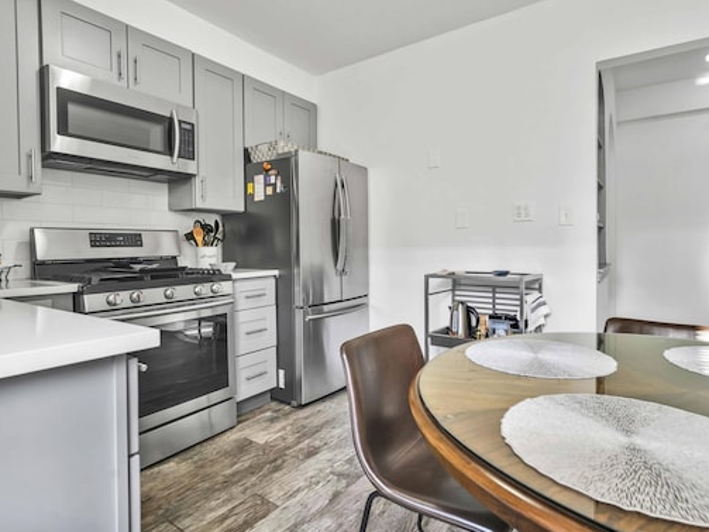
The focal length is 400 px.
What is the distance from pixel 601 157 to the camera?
9.32 feet

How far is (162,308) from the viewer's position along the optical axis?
2.18 meters

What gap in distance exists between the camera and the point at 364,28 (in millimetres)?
2941

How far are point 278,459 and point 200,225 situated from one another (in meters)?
1.72

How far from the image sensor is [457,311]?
261cm

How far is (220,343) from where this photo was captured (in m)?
2.48

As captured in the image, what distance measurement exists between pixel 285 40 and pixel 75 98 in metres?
1.60

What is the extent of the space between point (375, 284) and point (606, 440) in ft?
9.11

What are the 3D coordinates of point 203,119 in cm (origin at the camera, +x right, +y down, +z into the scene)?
(-102, -101, 278)

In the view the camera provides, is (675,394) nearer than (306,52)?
Yes

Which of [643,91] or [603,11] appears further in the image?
[643,91]

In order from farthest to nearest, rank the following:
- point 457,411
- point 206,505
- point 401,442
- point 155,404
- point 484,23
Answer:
point 484,23 > point 155,404 > point 206,505 > point 401,442 > point 457,411

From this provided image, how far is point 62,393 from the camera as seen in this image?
2.86ft

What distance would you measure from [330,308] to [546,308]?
1485 mm

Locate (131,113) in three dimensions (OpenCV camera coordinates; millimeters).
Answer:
(-1290, -891, 2398)

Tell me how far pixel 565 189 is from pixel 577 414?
2103 millimetres

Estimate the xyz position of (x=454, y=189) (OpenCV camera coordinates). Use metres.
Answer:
(0.76, -0.57, 2.95)

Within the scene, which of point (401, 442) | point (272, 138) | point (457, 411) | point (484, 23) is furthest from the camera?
point (272, 138)

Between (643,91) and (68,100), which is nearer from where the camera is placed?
(68,100)

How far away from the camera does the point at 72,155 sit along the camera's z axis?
218 cm

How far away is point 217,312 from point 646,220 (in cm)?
415

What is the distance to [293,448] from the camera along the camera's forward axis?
7.42 ft

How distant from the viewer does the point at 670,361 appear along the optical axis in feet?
3.51
